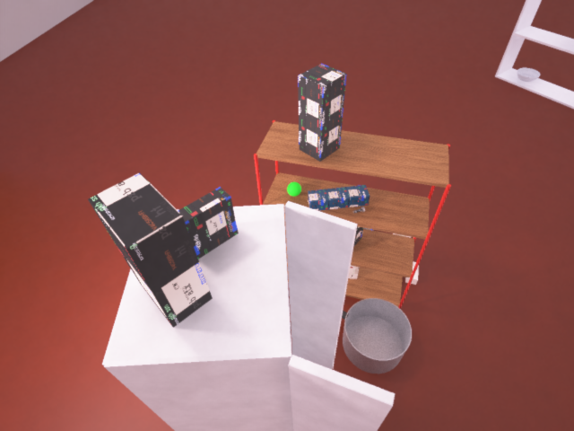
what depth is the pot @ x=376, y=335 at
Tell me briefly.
The pot @ x=376, y=335 sits 3.9 feet from the camera.
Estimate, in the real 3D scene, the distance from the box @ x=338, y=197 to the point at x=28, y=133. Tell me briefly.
The 3D distance between the box @ x=338, y=197 and the point at x=28, y=133 comes to 6.5 feet.
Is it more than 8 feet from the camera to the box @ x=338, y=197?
no
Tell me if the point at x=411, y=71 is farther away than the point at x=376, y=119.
yes
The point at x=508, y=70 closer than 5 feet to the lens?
no
